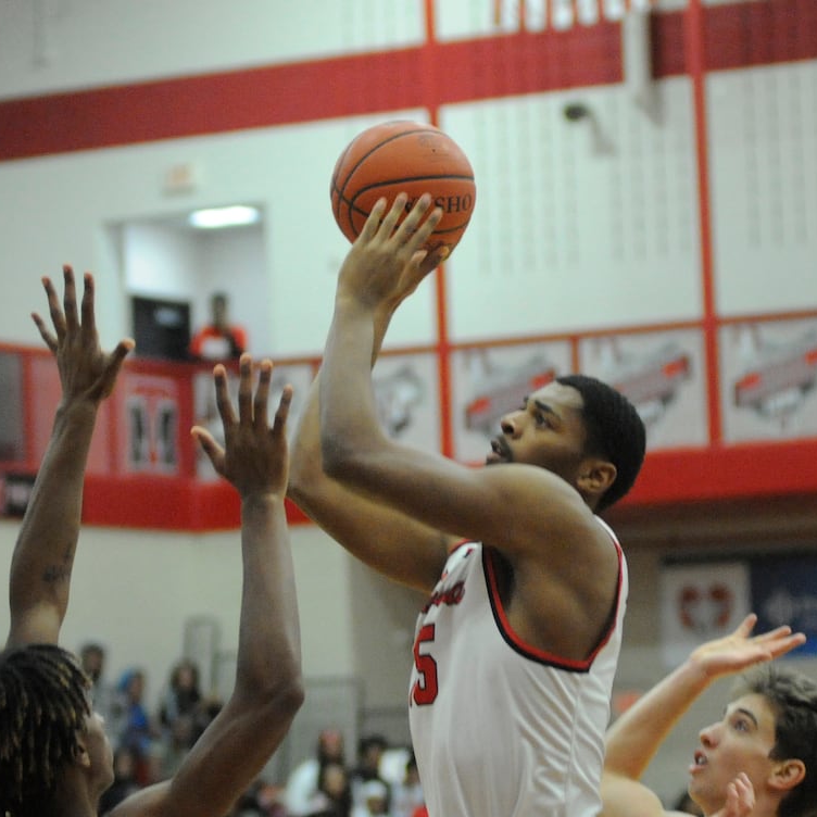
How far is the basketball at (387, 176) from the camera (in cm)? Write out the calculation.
Edge pixels: (330, 185), (475, 185)
Actual size ≈ 30.3 cm
Size in pixels = 475 - 330 = 145 px
Focal length ≈ 1900 px
Depth = focal length * actual size / size in pixels = 1900 * 30.3 / 145 = 397.0 cm
